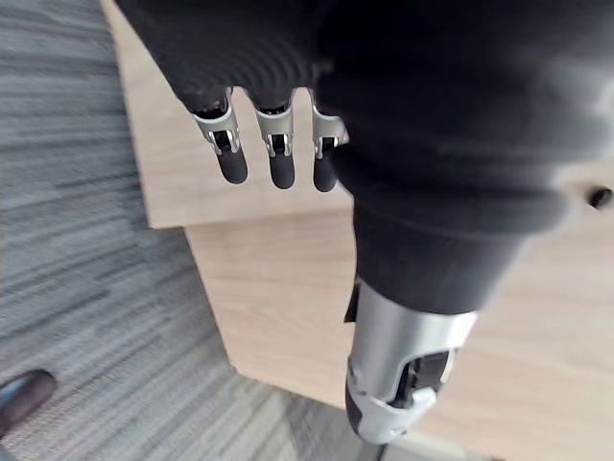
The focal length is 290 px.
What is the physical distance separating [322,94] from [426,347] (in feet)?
0.294

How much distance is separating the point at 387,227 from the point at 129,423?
78.3 centimetres

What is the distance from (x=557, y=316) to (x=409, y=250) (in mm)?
406

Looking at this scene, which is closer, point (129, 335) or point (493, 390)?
point (493, 390)

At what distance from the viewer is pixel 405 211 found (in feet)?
0.272

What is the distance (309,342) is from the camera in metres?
0.631

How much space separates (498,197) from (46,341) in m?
0.711

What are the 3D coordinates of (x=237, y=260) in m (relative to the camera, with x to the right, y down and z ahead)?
(-0.181, 0.049, 0.669)

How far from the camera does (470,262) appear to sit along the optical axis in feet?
0.283

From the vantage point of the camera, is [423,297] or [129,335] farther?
[129,335]

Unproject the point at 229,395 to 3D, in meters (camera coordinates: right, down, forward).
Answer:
(-0.249, 0.446, 0.841)

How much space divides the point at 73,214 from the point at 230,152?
21.84 inches

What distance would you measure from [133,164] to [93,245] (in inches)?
7.67

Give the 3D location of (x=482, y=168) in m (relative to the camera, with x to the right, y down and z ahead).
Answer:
(0.039, -0.017, 0.070)

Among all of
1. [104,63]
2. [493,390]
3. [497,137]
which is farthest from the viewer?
[104,63]

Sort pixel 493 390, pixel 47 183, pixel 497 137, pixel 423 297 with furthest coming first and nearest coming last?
pixel 47 183
pixel 493 390
pixel 423 297
pixel 497 137

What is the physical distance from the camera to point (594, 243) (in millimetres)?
330

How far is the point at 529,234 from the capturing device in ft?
0.257

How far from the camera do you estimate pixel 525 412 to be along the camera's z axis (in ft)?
1.429

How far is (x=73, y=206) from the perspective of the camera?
560 mm

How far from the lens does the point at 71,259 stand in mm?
555

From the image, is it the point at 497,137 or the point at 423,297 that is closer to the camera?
the point at 497,137

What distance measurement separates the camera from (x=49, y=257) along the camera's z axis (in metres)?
0.527
